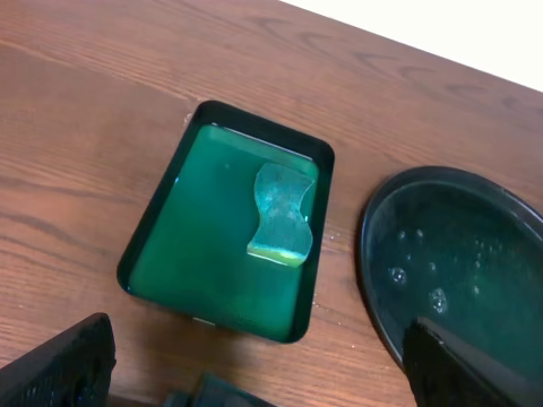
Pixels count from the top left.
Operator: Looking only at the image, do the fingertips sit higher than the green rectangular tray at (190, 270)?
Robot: no
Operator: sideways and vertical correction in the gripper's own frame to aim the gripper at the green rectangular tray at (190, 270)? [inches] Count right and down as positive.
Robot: -2.8, 6.3
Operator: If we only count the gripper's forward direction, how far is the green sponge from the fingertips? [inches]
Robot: 10.5
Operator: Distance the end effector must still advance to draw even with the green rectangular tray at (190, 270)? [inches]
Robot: 9.6
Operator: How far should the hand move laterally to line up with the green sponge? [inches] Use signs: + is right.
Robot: 0.9
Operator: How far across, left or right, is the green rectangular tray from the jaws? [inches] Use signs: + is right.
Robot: -2.8
